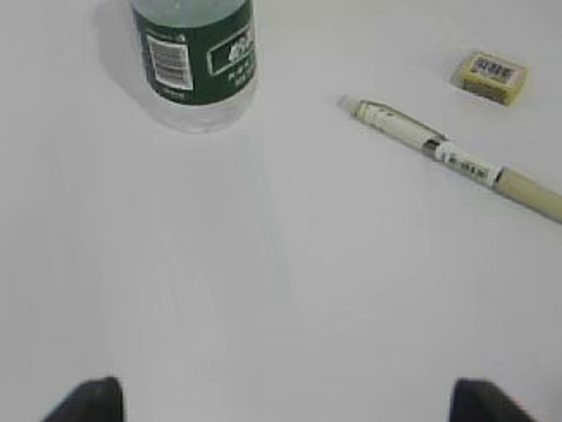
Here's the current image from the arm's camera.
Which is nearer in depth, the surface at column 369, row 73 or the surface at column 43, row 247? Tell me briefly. The surface at column 43, row 247 is closest.
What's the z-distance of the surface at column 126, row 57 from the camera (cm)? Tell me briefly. That's 48.9 cm.
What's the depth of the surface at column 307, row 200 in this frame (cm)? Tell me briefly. Looks like 42.6 cm.
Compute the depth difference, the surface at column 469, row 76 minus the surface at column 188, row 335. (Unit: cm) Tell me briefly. Something like 7.6 cm.
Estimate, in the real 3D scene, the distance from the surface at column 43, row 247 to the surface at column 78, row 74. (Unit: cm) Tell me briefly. They're about 11.7 cm apart.
